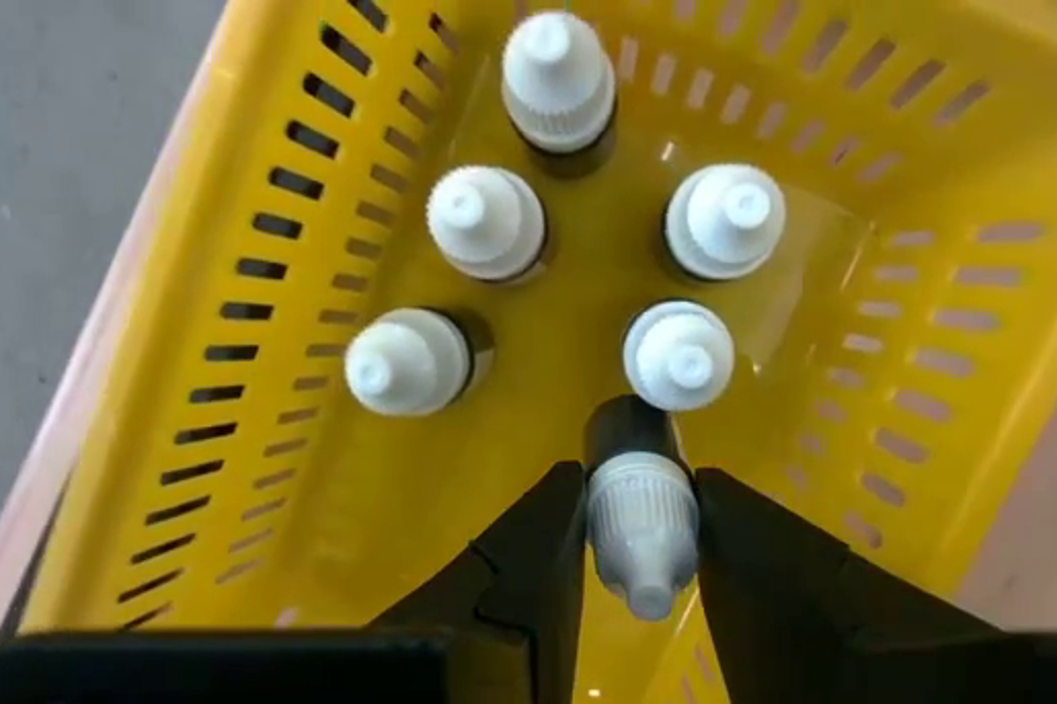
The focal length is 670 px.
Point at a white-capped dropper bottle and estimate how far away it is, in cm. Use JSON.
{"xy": [725, 216], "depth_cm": 9.6}
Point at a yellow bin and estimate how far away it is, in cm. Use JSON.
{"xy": [967, 126], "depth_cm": 9.9}
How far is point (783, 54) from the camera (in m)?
0.103
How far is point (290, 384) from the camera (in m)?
0.120
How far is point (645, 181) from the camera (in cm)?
13.5
